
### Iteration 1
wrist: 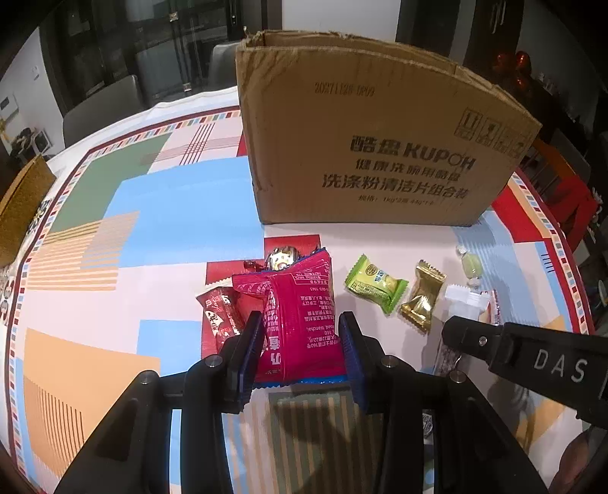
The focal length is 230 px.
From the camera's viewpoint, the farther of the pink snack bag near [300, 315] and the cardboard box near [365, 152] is the cardboard box.
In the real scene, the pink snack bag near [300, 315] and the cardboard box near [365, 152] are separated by 4 inches, point to point.

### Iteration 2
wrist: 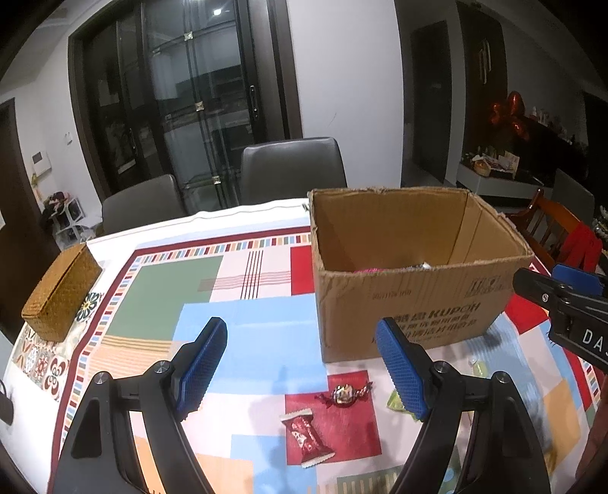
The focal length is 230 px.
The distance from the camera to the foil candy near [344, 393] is 8 inches.
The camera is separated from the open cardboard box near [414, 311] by 7 inches.
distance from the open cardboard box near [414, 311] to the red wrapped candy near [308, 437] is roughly 6 inches

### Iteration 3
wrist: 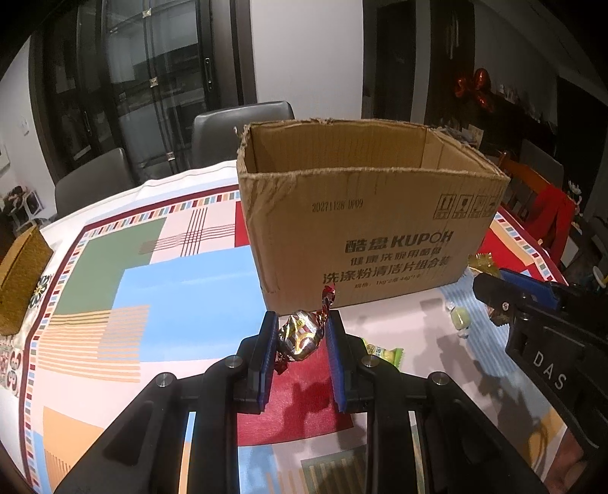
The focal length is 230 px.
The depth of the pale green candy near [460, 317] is 8 inches.
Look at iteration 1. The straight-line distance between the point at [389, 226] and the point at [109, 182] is 16 inches.
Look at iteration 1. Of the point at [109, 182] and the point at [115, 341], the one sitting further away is the point at [109, 182].

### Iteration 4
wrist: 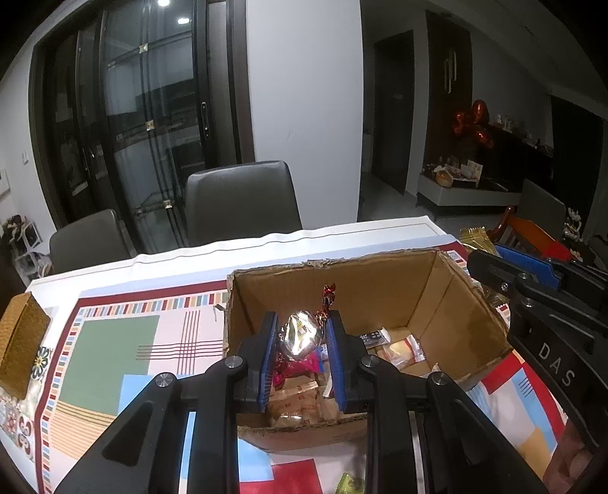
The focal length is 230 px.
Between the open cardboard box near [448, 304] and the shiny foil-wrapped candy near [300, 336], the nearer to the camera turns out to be the shiny foil-wrapped candy.
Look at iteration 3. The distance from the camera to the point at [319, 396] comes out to 7 inches.
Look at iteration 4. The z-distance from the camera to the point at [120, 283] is 17 inches.
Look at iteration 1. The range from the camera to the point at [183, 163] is 10 inches.
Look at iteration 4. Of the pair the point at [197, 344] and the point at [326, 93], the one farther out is the point at [326, 93].
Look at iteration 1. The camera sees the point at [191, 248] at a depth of 8 inches.
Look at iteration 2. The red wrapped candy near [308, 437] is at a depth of 7 inches.
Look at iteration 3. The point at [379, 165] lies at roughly 11 inches from the camera.
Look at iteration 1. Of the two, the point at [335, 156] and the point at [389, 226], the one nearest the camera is the point at [335, 156].
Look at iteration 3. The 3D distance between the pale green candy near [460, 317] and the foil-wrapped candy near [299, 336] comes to 8 inches.
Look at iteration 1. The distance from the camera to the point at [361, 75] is 4 inches.
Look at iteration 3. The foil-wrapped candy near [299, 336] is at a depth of 4 inches.
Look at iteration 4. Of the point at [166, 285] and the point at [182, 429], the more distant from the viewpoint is the point at [166, 285].
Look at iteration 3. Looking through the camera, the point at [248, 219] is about 6 inches away.
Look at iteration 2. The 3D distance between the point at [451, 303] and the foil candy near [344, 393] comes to 6 inches.
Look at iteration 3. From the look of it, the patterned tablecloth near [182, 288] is 10 inches from the camera.
